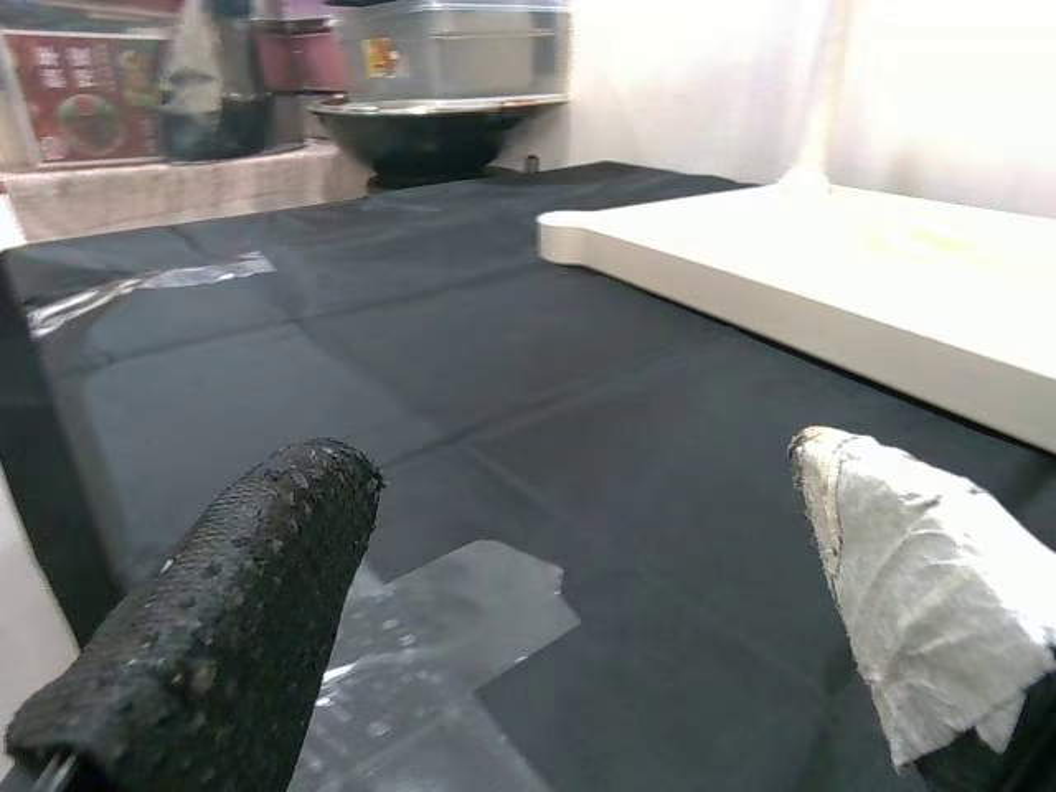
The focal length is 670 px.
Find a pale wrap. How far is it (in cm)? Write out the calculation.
Pixel: (916, 579)
Edge pixels: (906, 452), (995, 751)
Span in pixels = √((995 − 906)² + (751 − 452)²) = 312 px
Real span ≈ 3.2 cm
Depth = focal length × real span / span in pixels = 670 × 3.2 / 312 = 6.9 cm
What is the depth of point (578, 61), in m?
1.032
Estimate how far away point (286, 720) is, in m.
0.070
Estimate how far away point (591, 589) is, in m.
0.229
